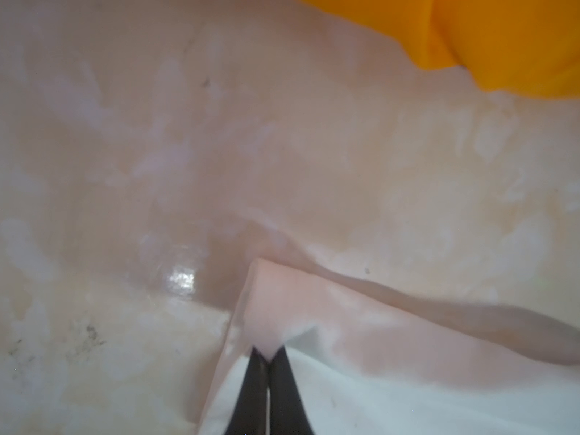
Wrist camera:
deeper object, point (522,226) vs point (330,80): point (522,226)
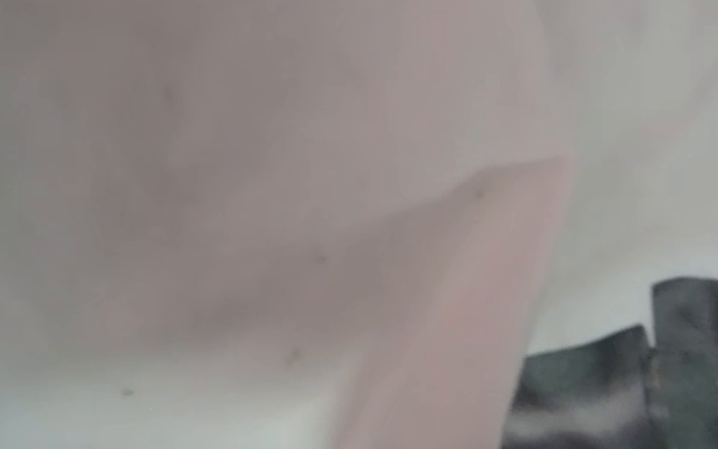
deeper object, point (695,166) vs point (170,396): point (170,396)
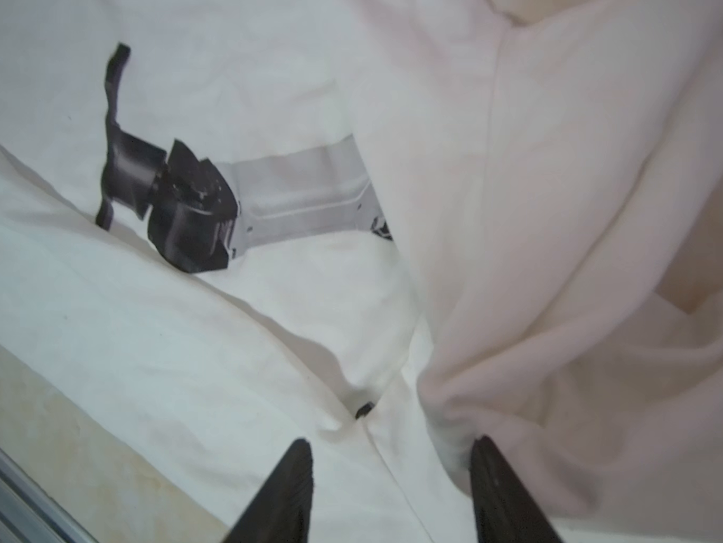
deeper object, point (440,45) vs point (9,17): point (9,17)
